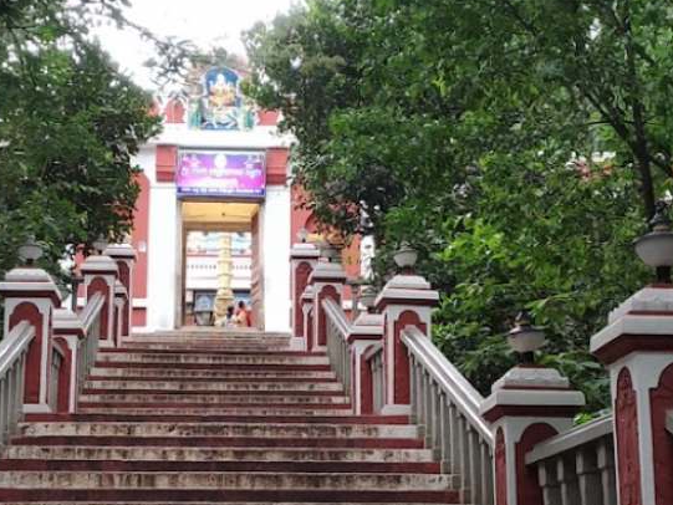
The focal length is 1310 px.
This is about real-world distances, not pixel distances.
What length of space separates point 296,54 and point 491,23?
10.7 m

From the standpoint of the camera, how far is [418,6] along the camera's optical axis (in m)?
8.05

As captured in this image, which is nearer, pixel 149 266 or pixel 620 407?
pixel 620 407

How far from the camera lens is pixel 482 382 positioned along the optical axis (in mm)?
13996

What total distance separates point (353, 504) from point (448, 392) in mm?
909

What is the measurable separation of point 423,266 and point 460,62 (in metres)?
7.17

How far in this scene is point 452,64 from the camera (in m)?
8.34

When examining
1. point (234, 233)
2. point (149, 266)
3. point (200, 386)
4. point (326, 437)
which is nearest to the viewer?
point (326, 437)

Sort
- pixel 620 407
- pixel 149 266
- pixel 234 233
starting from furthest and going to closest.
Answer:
pixel 234 233 > pixel 149 266 > pixel 620 407

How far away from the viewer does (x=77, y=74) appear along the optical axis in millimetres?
7893

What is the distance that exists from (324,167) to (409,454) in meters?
9.05

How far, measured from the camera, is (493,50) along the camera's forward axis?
8092 mm

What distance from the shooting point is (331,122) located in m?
10.7

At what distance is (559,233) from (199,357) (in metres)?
4.92

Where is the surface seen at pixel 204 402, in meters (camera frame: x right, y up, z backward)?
(-1.12, -1.27, -11.08)

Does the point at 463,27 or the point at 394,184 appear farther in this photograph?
the point at 394,184

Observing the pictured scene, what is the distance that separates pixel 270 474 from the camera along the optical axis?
26.7ft

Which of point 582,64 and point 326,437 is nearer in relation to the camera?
point 582,64

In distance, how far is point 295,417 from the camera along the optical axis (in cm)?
1007

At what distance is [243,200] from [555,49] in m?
19.9

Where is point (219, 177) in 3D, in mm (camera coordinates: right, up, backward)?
(-2441, 1571, -27170)

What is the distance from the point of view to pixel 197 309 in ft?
124

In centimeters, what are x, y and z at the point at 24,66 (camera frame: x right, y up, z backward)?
(-163, 97, -677)
